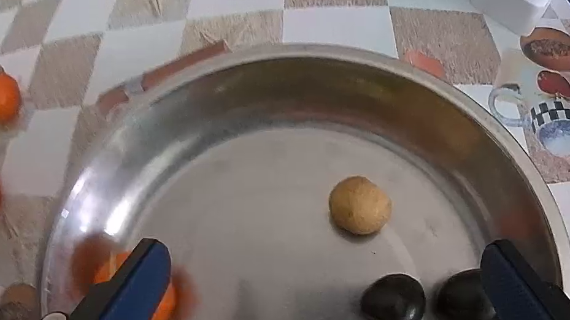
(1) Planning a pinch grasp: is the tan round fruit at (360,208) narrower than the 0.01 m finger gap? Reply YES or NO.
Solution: NO
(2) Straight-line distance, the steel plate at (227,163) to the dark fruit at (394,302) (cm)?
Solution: 10.3
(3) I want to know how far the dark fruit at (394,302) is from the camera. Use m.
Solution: 0.134
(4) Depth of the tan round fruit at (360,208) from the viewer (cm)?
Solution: 15.2
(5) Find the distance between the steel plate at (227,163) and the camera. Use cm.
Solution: 18.3
